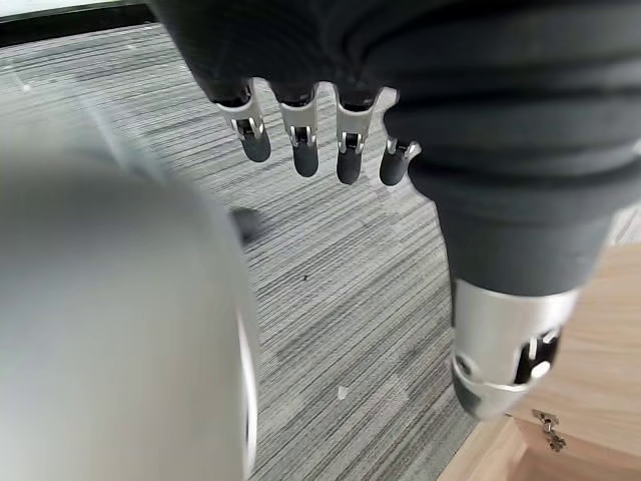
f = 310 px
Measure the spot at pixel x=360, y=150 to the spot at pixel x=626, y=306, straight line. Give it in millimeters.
704 millimeters

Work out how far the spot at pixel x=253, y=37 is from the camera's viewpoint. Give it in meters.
0.076 meters

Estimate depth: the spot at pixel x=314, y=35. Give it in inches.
2.6 inches

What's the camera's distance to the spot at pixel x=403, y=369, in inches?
30.2 inches

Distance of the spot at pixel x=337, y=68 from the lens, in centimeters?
7.3 centimeters

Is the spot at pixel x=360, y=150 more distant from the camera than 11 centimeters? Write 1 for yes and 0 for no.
1

